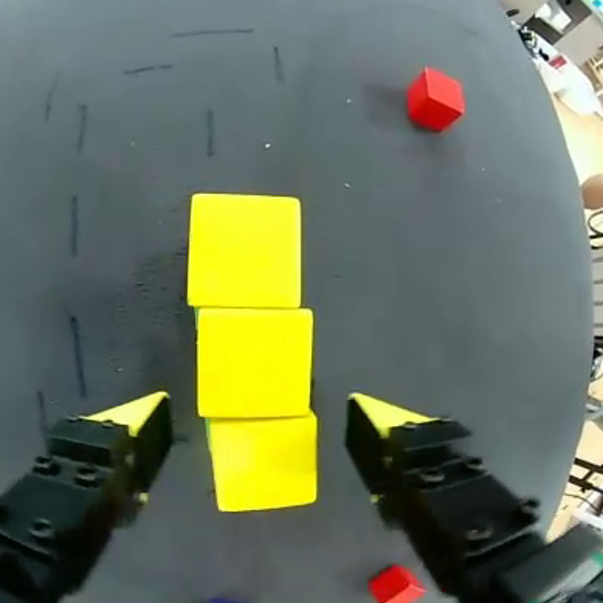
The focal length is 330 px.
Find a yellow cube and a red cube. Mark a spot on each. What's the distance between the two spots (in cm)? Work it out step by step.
Yellow cube: at (245, 237), depth ≈ 8.6 cm
Red cube: at (434, 92), depth ≈ 16.4 cm
Gap across the image ≈ 16.1 cm
Depth gap = 16.4 - 8.6 = 7.8 cm
Distance = sqrt(gap across the image^2 + depth gap^2) = sqrt(16.1^2 + 7.8^2) = 17.9 cm
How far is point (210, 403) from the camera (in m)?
0.08
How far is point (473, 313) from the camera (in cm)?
18.6
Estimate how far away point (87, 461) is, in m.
0.06
